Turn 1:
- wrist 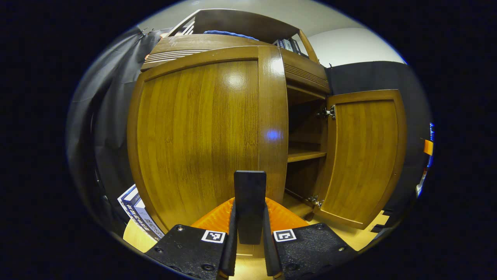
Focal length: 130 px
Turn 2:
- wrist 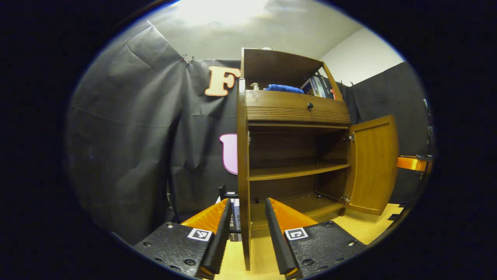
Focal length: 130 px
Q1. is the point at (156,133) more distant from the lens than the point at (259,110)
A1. yep

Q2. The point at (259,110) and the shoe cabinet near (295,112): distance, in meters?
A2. around 0.14m

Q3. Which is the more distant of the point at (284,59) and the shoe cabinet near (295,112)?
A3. the point at (284,59)

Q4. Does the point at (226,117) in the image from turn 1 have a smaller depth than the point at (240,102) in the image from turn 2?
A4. yep

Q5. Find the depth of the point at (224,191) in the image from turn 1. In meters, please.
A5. around 0.13m

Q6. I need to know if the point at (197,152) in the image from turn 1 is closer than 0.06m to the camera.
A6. nope

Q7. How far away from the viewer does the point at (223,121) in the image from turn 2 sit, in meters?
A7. around 0.73m

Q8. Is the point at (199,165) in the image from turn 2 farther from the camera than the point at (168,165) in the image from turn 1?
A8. yep

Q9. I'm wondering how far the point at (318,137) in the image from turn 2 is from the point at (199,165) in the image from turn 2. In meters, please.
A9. around 0.78m

